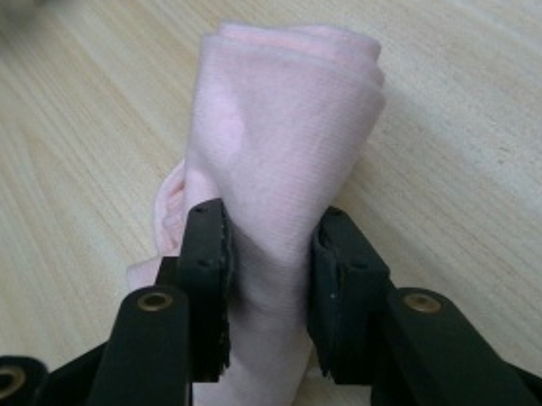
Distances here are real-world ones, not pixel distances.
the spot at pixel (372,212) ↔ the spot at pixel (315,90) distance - 4.7 cm
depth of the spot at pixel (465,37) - 12.2 cm
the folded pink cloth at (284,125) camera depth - 8.3 cm
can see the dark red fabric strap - nope
